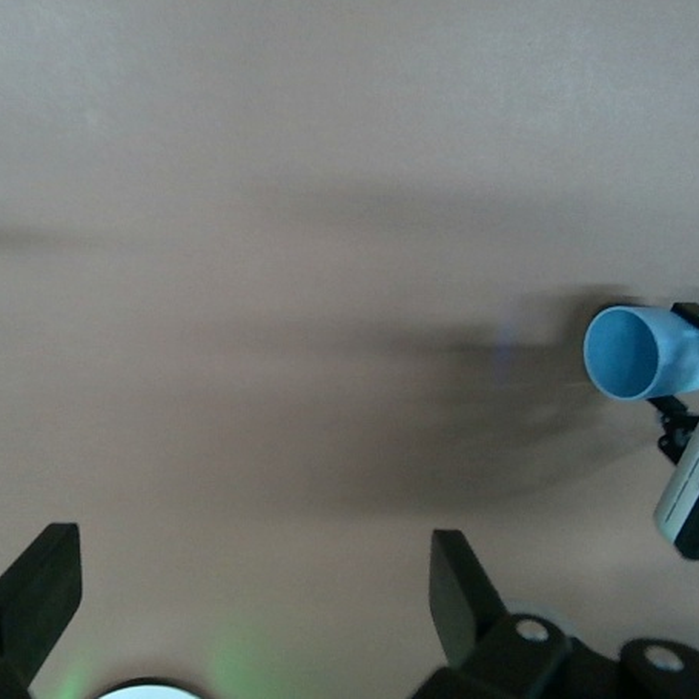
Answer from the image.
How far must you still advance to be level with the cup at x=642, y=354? That'd be 0.322 meters.
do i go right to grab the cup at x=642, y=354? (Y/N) Y.
